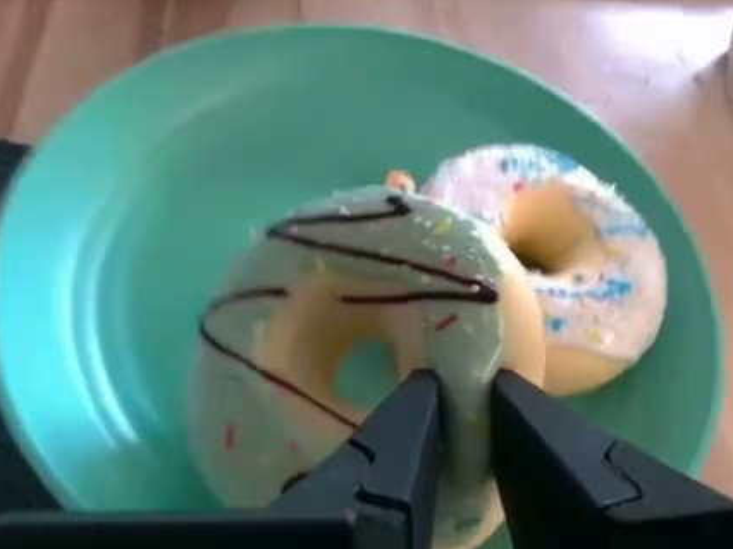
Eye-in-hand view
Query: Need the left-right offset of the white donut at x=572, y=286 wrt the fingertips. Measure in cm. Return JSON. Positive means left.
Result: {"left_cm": -2.9}
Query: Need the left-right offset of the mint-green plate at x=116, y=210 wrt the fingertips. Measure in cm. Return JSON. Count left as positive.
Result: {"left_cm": 9.9}
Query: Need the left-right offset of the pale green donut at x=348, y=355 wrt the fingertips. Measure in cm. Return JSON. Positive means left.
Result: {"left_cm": 2.5}
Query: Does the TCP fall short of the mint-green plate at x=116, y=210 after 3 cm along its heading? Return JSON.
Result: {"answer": true}
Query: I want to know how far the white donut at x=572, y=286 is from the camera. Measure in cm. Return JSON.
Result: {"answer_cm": 14.4}
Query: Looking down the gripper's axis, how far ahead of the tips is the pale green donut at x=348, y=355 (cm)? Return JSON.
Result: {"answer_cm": 1.0}
